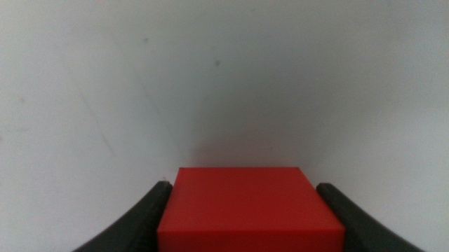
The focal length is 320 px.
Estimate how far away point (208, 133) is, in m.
0.126
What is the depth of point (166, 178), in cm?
12.7
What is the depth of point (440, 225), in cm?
13.3
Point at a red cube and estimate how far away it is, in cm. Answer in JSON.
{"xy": [240, 209], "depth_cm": 9.5}
